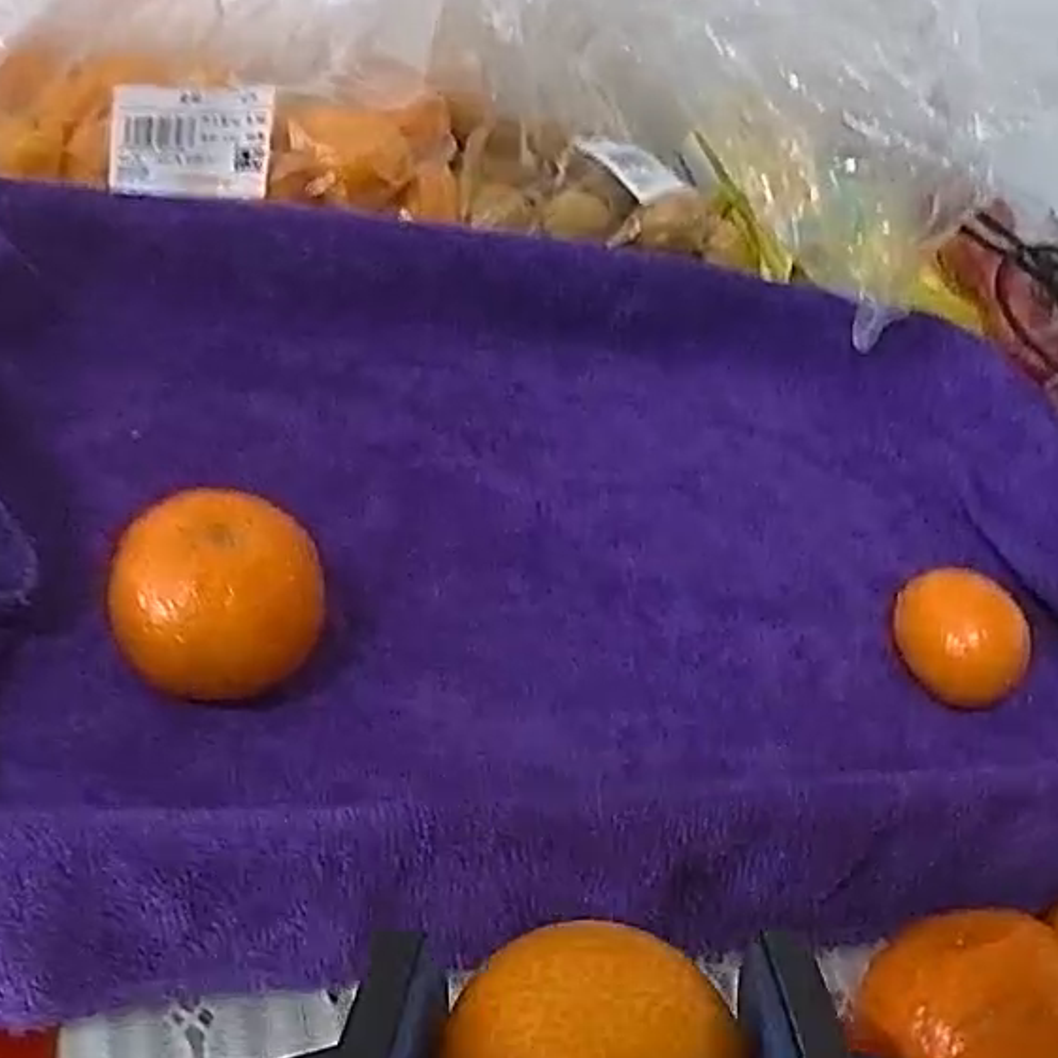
Which way across the photo must the purple terry towel @ 625,512 be dragged so that it reaches the big mandarin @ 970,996? Answer right or left.
Answer: right
Is the smaller smooth orange fruit @ 960,630 to the right of the purple terry towel @ 625,512 or to the left of it, in the image?
Answer: right
So the gripper opens to 0.02 m. Is the smaller smooth orange fruit @ 960,630 too wide for it? True or false?
Answer: True.
Is the big mandarin a place that the purple terry towel @ 625,512 reaches by moving closer to the camera or farther from the camera?
Answer: closer
Would getting the smaller smooth orange fruit @ 960,630 to the big mandarin involve moving it closer to the camera or farther from the camera?
Answer: closer
The smaller smooth orange fruit @ 960,630 is the goal: which vertical direction on screen gets the big mandarin there?
Answer: up
